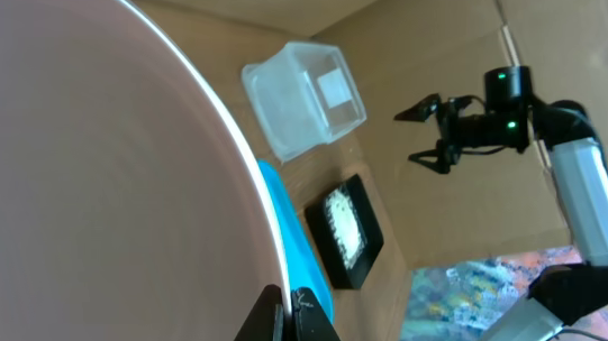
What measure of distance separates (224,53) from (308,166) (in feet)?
0.916

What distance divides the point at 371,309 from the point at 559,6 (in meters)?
0.846

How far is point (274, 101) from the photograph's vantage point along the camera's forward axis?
647mm

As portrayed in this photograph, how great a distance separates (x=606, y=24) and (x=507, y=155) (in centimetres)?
36.3

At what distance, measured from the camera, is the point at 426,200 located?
3.712 feet

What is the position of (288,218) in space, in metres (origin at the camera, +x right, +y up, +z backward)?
(-0.027, -0.080, -0.612)

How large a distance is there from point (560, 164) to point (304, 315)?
63.4cm

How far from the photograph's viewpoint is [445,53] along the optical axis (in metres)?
1.011

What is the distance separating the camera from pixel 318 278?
0.631 meters

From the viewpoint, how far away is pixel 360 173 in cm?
104.8

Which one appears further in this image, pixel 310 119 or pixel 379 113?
pixel 379 113

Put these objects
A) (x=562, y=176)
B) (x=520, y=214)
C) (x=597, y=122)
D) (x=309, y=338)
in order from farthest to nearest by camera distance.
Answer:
(x=520, y=214), (x=597, y=122), (x=562, y=176), (x=309, y=338)

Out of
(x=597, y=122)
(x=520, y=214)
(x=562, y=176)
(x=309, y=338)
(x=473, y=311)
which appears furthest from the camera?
(x=473, y=311)

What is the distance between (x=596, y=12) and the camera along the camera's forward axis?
0.871 m

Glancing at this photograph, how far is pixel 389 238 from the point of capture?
44.47 inches

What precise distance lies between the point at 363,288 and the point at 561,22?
0.794 meters

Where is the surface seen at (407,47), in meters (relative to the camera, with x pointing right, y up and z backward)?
(0.291, 0.348, -1.042)

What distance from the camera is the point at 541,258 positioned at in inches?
41.95

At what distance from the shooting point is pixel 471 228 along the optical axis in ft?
3.613

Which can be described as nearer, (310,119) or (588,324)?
(310,119)

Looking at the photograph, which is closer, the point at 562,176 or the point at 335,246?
the point at 562,176

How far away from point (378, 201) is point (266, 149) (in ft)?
1.934

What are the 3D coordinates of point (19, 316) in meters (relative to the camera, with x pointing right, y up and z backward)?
(-0.112, -0.058, -0.137)
